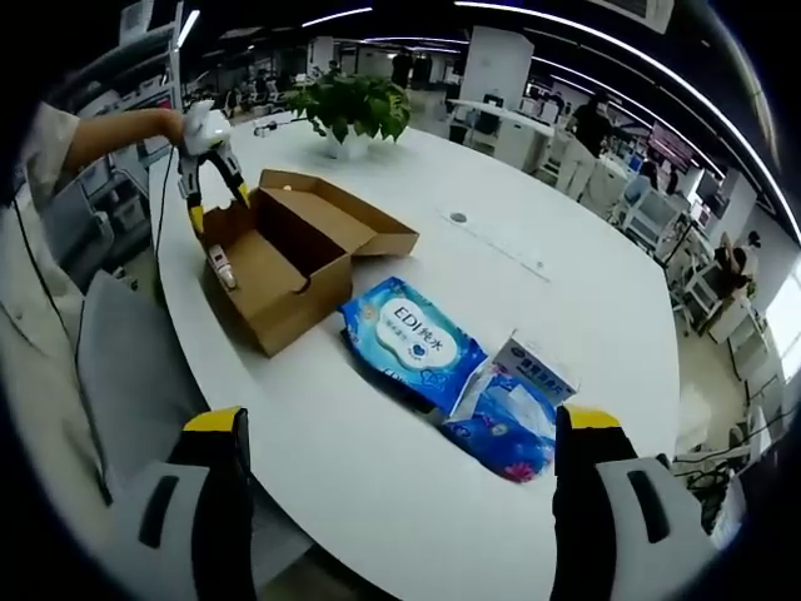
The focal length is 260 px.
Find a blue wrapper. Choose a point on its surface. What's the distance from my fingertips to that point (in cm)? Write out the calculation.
Where the fingertips would meet: at (423, 403), depth ≈ 12.8 cm
Blue wrapper: at (396, 331), depth ≈ 31.9 cm
Ahead = object depth − fingertip depth = 31.9 − 12.8 = 19.1 cm
Right of the fingertips ≈ -1.8 cm
Down from the fingertips ≈ -1.3 cm
Straight-line distance = √(ahead² + right² + down²) = √(19.1² + (-1.8)² + (-1.3)²) = 19.2 cm
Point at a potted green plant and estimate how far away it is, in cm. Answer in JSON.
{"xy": [348, 109], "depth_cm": 59.4}
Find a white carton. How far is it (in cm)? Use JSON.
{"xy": [521, 357], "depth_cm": 30.3}
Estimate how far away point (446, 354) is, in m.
0.311
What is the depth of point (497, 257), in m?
0.505
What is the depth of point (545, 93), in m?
3.367
